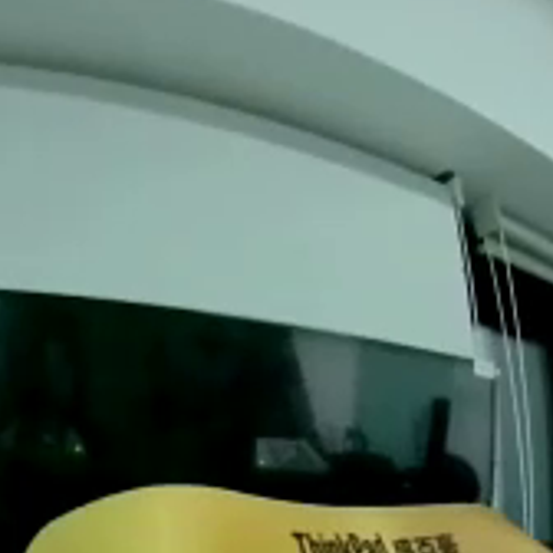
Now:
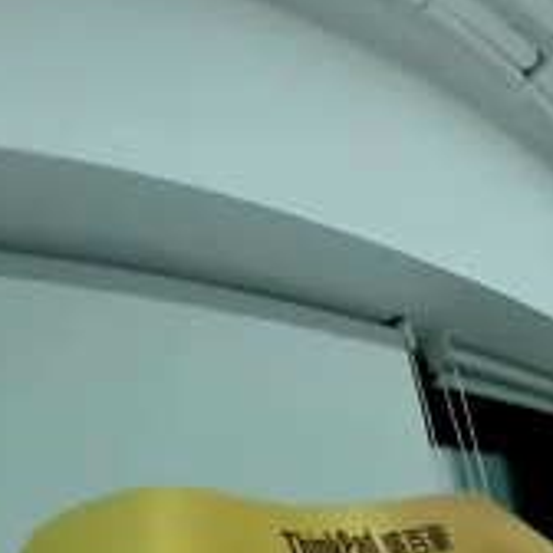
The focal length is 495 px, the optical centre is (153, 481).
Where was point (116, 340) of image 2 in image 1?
[155, 162]
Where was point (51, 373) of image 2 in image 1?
[87, 189]
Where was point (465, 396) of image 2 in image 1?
[510, 268]
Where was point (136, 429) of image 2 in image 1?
[172, 248]
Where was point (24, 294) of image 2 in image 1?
[62, 113]
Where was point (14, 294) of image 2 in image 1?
[52, 112]
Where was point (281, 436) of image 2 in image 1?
[319, 271]
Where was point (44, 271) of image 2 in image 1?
[83, 92]
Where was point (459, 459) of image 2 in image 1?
[498, 333]
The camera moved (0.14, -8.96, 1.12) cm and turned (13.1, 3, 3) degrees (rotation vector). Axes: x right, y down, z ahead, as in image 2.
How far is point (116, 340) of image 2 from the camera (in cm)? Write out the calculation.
Match in image 1: (155, 162)
Lens distortion: too large to triangulate
Depth ≈ 70.1 cm
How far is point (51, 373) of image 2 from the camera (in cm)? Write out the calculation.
Match in image 1: (87, 189)
Lens distortion: too large to triangulate
Depth ≈ 65.2 cm
